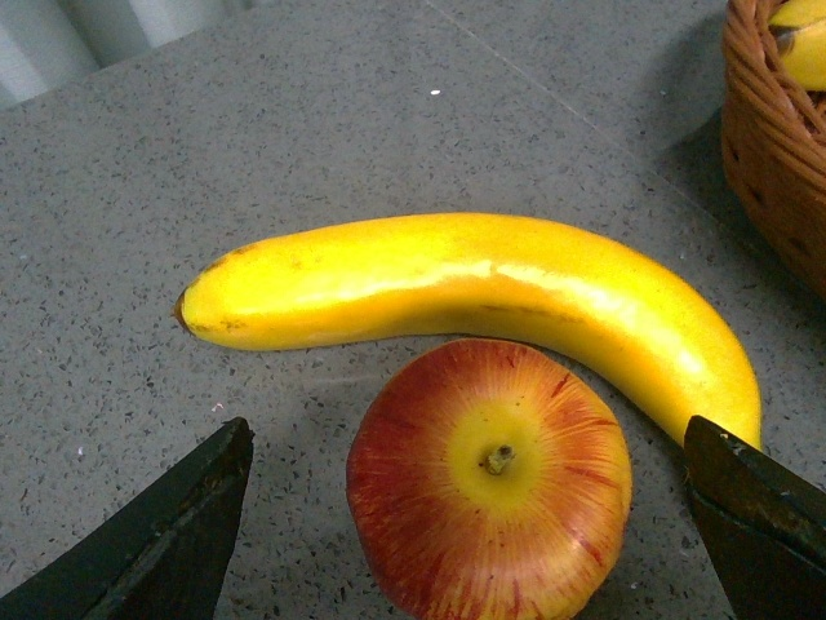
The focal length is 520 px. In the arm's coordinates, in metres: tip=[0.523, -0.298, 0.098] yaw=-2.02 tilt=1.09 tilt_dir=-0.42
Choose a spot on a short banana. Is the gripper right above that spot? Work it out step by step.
Short banana: pixel (476, 291)
Where the gripper would land: (455, 440)
Error right in the image ≈ 0.010 m
Error up in the image ≈ 0.058 m
Image right, in the arm's axes = (cos(yaw), sin(yaw)) = (cos(-2.02), sin(-2.02)) = (-0.434, -0.901)
Image up, in the arm's axes = (-sin(yaw), cos(yaw)) = (0.901, -0.434)
Move = error right × image right + error up × image up = 0.010 × (-0.434, -0.901) + 0.058 × (0.901, -0.434) = (0.048, -0.034) m
Goal = tip + move = (0.523, -0.298) + (0.048, -0.034) = (0.571, -0.332) m
Length of the move = √(0.048² + (-0.034)²) = 0.059 m
Lined up (within 0.02 m)? 0.059 ≥ 0.02, so no
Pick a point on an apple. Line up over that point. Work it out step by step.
Apple: pixel (489, 477)
Where the gripper would land: (455, 440)
Error right in the image ≈ 0.008 m
Error up in the image ≈ -0.006 m
Image right, in the arm's axes = (cos(yaw), sin(yaw)) = (cos(-2.02), sin(-2.02)) = (-0.434, -0.901)
Image up, in the arm's axes = (-sin(yaw), cos(yaw)) = (0.901, -0.434)
Move = error right × image right + error up × image up = 0.008 × (-0.434, -0.901) + (-0.006) × (0.901, -0.434) = (-0.009, -0.005) m
Goal = tip + move = (0.523, -0.298) + (-0.009, -0.005) = (0.514, -0.303) m
Length of the move = √((-0.009)² + (-0.005)²) = 0.010 m
Lined up to begin with (within 0.02 m)? 0.010 < 0.02, so yes
